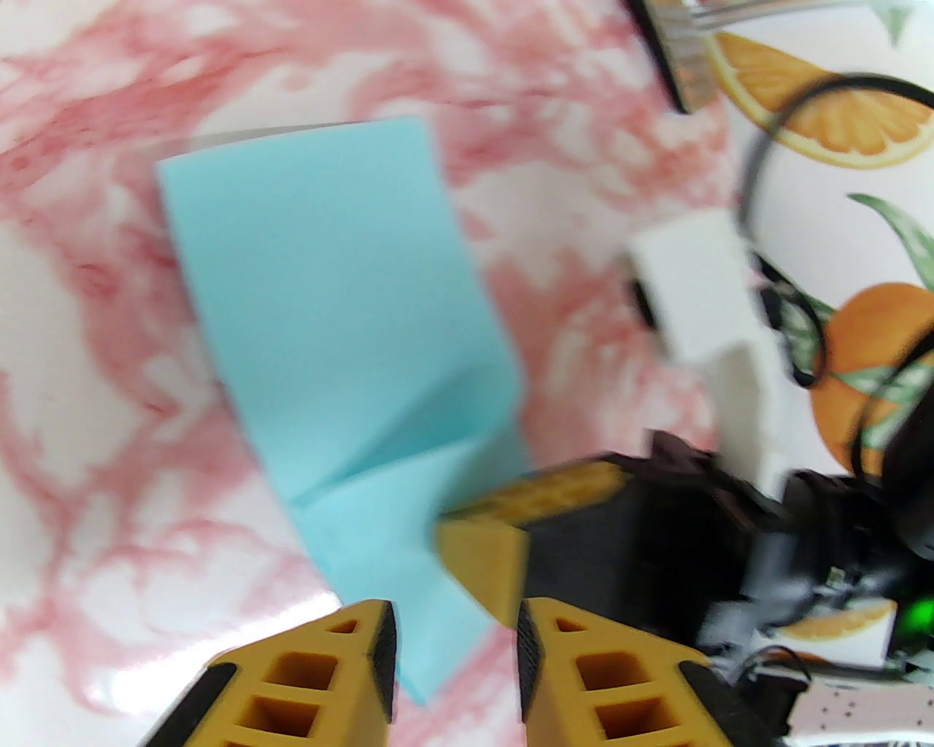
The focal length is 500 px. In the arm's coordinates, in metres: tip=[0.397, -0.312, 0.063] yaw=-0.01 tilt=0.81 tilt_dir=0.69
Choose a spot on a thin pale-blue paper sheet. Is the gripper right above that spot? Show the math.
Thin pale-blue paper sheet: at (365, 359)
Where the gripper would land: (303, 533)
Gap right in the image ≈ 0.022 m
Gap up in the image ≈ 0.052 m
Image right, in the arm's axes = (cos(yaw), sin(yaw)) = (cos(-0.01), sin(-0.01)) = (1.000, -0.010)
Image up, in the arm's axes = (-sin(yaw), cos(yaw)) = (0.010, 1.000)
Move = gap right × image right + gap up × image up = 0.022 × (1.000, -0.010) + 0.052 × (0.010, 1.000) = (0.023, 0.052) m
Target = tip + move = (0.397, -0.312) + (0.023, 0.052) = (0.420, -0.260) m
Distance to move = √(0.023² + 0.052²) = 0.057 m
Lined up (within 0.02 m)? 0.057 ≥ 0.02, so no
